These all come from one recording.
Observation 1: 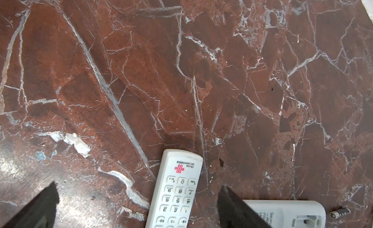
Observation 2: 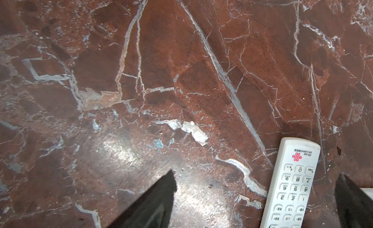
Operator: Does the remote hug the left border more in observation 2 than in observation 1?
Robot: no
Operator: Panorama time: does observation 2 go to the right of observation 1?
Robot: no
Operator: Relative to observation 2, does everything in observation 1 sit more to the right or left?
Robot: left
